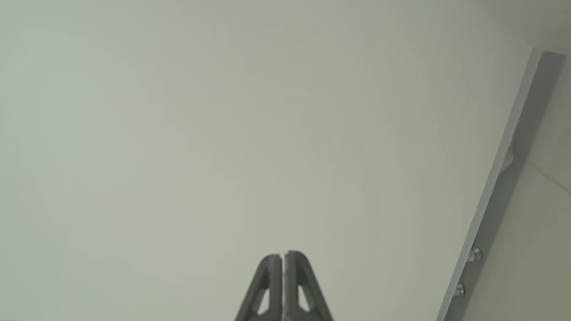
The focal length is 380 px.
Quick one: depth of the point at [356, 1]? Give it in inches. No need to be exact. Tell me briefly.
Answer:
From the lens, the point at [356, 1] is about 25 inches away.
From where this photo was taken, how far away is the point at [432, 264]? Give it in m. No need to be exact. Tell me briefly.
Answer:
From where the picture was taken, the point at [432, 264] is about 0.83 metres away.
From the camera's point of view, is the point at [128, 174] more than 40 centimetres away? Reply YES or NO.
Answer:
YES
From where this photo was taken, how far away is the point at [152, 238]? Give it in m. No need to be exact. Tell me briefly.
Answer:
From the viewpoint of this photo, the point at [152, 238] is 0.79 metres away.
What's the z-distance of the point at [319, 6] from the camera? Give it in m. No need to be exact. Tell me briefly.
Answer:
The distance from the camera to the point at [319, 6] is 0.64 metres.
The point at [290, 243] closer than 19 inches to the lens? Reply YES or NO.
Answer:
NO
